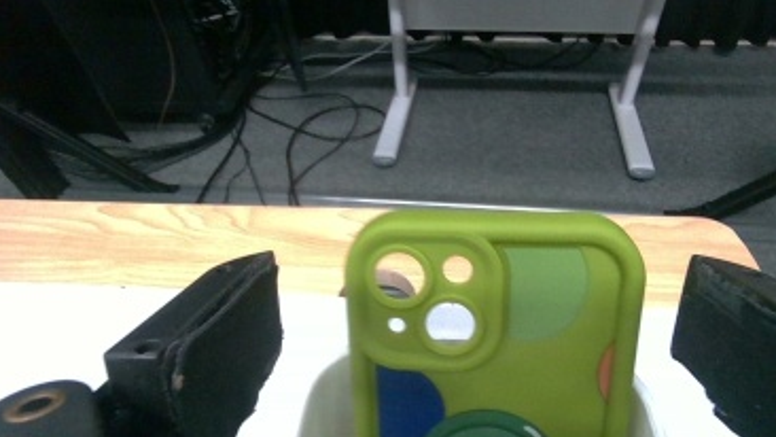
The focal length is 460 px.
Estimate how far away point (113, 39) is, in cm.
119.3
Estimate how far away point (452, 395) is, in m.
0.13
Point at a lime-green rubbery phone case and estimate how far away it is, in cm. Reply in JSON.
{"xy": [495, 353], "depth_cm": 12.3}
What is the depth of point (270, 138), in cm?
152.3
